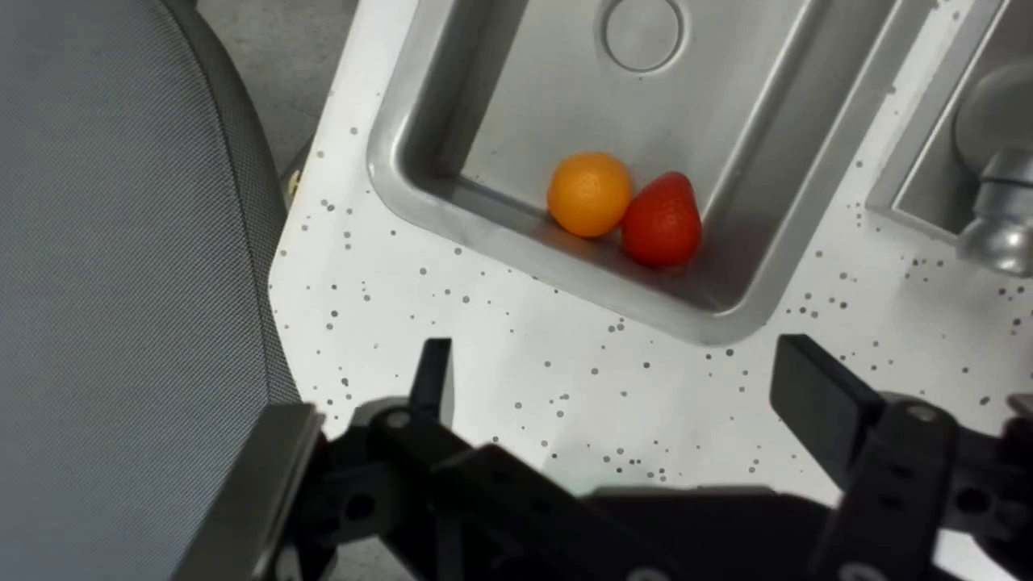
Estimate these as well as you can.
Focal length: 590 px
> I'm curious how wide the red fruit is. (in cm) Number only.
3.5
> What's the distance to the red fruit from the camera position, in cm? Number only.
25.8
